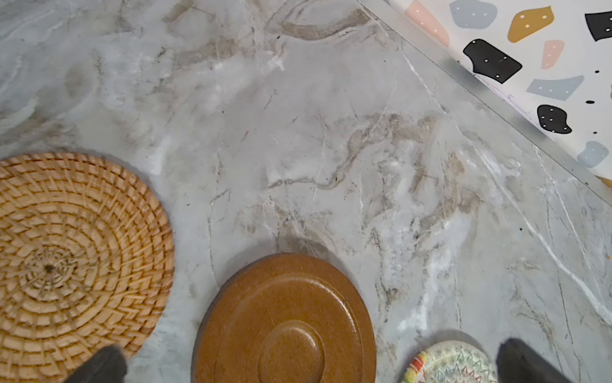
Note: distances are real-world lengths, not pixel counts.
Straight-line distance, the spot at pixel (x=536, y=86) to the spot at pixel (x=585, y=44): 5.8 cm.
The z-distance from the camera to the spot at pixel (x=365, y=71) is 29.0 cm.
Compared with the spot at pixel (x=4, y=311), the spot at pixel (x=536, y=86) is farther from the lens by 19.2 cm.
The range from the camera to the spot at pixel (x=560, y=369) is 33.0 cm.
